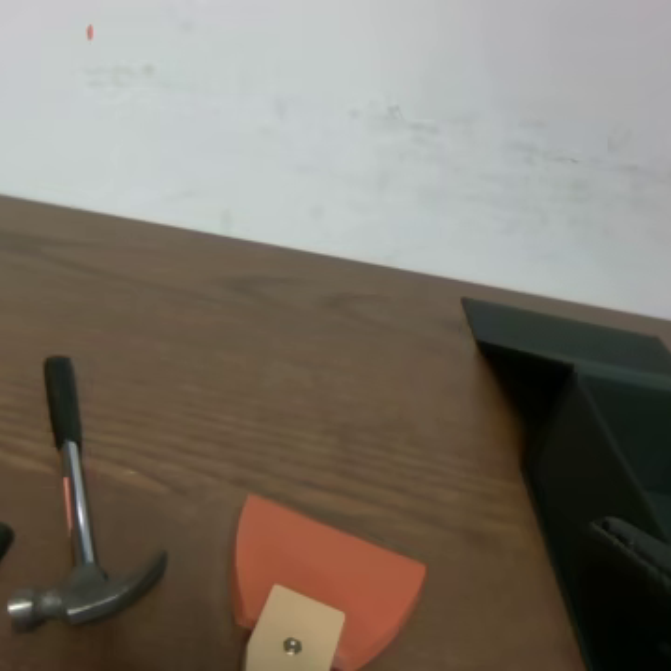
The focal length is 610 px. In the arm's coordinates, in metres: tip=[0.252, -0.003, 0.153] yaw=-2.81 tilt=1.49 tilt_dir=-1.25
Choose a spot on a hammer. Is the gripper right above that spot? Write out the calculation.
Hammer: at (90, 597)
Going straight down, the gripper lands: below the image
Error right in the image ≈ -0.052 m
Error up in the image ≈ 0.092 m
Image right, in the arm's axes = (cos(yaw), sin(yaw)) = (cos(-2.81), sin(-2.81)) = (-0.946, -0.326)
Image up, in the arm's axes = (-sin(yaw), cos(yaw)) = (0.326, -0.946)
Move = error right * image right + error up * image up = -0.052 * (-0.946, -0.326) + 0.092 * (0.326, -0.946) = (0.079, -0.070) m
Target = tip + move = (0.252, -0.003) + (0.079, -0.070) = (0.331, -0.073) m
Distance to move = sqrt(0.079^2 + (-0.070)^2) = 0.106 m
Lined up (within 0.02 m)? 0.106 >= 0.02, so no
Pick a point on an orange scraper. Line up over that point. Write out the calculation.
Orange scraper: at (327, 588)
Going straight down, the gripper lands: below the image
Error right in the image ≈ 0.049 m
Error up in the image ≈ 0.112 m
Image right, in the arm's axes = (cos(yaw), sin(yaw)) = (cos(-2.81), sin(-2.81)) = (-0.946, -0.326)
Image up, in the arm's axes = (-sin(yaw), cos(yaw)) = (0.326, -0.946)
Move = error right * image right + error up * image up = 0.049 * (-0.946, -0.326) + 0.112 * (0.326, -0.946) = (-0.010, -0.122) m
Target = tip + move = (0.252, -0.003) + (-0.010, -0.122) = (0.242, -0.125) m
Distance to move = sqrt((-0.010)^2 + (-0.122)^2) = 0.122 m
Lined up already (within 0.02 m)? 0.122 >= 0.02, so no
